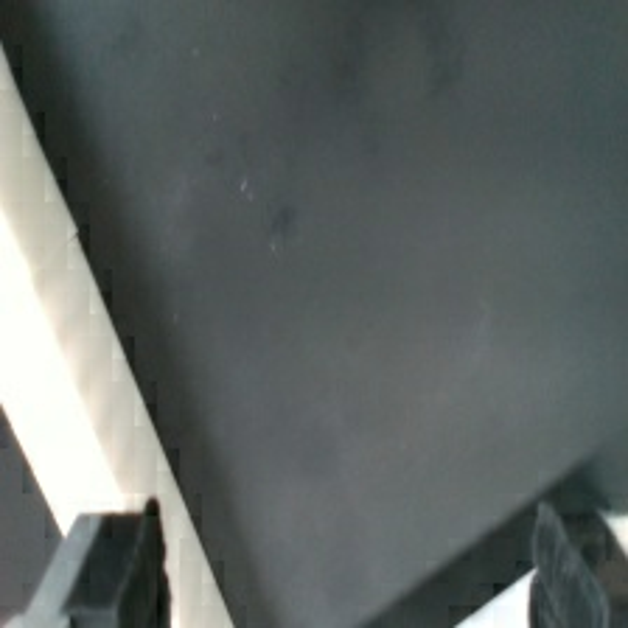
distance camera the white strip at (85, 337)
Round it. Around 14 cm
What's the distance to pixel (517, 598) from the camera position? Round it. Around 18 cm
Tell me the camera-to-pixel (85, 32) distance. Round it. Around 14 cm
